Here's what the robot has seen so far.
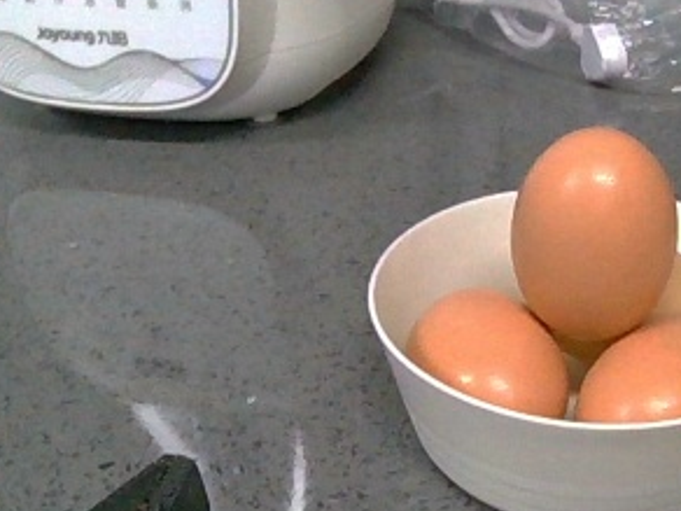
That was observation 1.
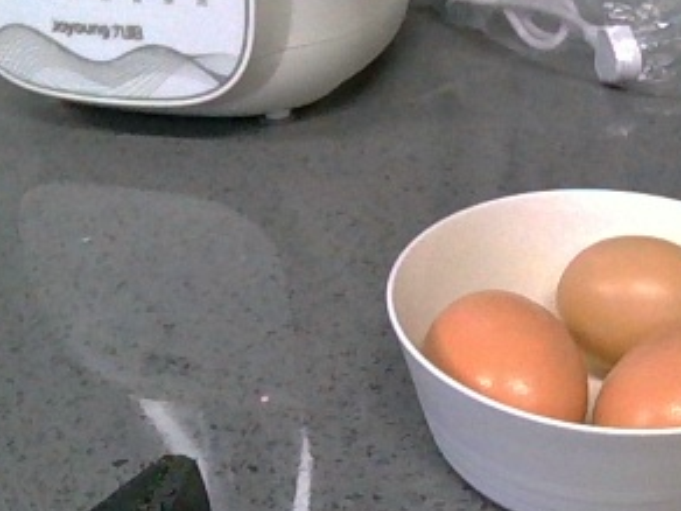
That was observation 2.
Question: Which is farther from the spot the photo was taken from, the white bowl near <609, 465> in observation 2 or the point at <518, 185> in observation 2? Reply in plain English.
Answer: The farther one is the point at <518, 185> in observation 2.

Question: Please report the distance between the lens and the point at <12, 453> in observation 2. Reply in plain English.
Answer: I'd estimate 0.278 m.

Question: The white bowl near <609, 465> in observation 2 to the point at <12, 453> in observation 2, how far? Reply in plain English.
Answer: About 0.169 m, straight-line.

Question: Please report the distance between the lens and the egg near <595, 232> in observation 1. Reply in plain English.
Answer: About 0.222 m from the camera.

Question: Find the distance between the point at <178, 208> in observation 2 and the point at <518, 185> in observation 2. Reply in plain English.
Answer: Just about 0.147 m.

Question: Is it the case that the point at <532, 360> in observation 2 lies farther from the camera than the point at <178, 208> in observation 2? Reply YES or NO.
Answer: NO

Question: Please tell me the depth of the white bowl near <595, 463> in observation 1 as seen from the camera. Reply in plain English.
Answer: The white bowl near <595, 463> in observation 1 sits about 0.206 m away.

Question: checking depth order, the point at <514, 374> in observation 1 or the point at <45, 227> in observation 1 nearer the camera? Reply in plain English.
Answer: That's the point at <514, 374> in observation 1.

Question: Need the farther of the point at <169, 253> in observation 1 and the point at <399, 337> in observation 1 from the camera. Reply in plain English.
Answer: Probably the point at <169, 253> in observation 1.

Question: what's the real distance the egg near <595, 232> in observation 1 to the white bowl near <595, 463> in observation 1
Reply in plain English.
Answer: 0.056 m or so.

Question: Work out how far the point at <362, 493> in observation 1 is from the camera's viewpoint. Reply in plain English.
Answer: 0.252 m or so.

